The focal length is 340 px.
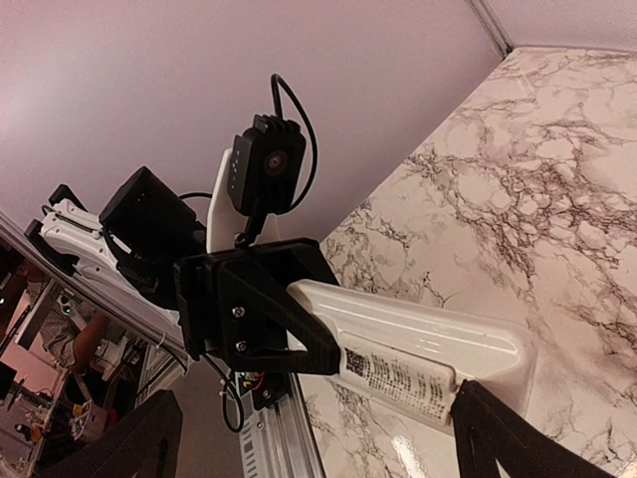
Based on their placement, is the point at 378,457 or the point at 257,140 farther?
the point at 378,457

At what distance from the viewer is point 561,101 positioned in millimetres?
381

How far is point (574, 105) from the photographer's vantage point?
0.36 meters

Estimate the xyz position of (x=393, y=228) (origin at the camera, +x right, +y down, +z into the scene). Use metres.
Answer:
(0.124, -0.012, 0.505)

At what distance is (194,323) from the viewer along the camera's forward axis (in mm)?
189

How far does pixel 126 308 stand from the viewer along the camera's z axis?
2.212ft

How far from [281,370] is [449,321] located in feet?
0.31

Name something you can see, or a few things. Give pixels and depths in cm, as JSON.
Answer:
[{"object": "remote control", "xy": [393, 380], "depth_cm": 11.9}]

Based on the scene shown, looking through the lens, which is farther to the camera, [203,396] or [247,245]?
[203,396]

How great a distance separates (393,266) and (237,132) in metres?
0.36

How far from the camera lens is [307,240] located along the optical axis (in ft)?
0.78

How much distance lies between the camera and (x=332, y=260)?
1.872ft

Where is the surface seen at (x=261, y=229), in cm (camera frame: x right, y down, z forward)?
(-3.1, -0.4, 21.0)

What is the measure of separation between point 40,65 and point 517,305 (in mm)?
820

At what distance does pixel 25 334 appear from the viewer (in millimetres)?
694

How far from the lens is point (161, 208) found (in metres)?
0.24

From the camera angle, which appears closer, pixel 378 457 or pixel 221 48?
pixel 378 457

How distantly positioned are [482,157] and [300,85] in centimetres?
34.1
